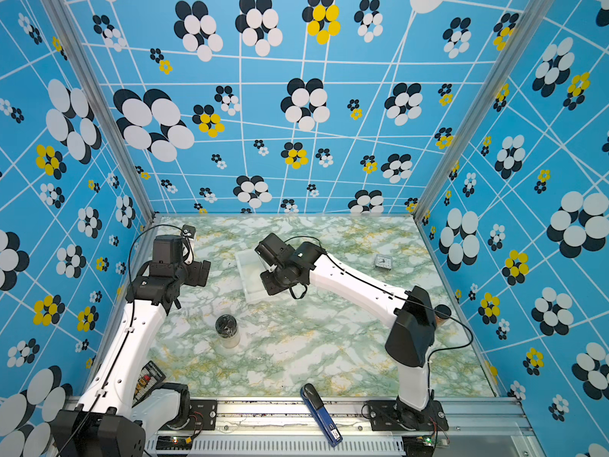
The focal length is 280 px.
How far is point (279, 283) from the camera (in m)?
0.714
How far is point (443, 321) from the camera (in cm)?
84.1
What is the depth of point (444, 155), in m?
1.029
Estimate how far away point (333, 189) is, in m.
1.175
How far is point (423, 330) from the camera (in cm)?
52.2
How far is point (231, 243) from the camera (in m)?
1.135
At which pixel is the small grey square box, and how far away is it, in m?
(385, 262), 1.041 m
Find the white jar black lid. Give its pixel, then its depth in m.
(226, 326), 0.797 m
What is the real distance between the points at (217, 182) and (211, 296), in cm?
46.3
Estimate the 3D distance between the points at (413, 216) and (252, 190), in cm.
71.3
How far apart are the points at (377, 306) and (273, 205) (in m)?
0.803
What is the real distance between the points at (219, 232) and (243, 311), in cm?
37.8
